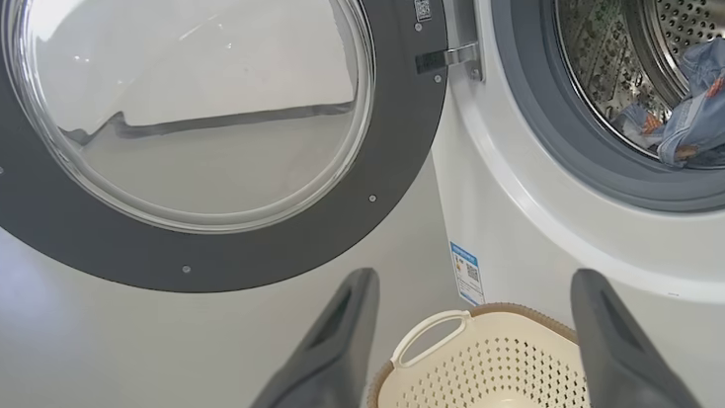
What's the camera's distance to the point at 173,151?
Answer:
47.9cm
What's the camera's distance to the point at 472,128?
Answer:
54.4cm
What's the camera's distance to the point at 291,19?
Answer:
45.0cm
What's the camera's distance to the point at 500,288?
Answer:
63.9cm
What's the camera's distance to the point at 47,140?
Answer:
44.5cm
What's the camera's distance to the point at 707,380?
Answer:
37.8cm
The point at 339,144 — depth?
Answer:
50.8cm
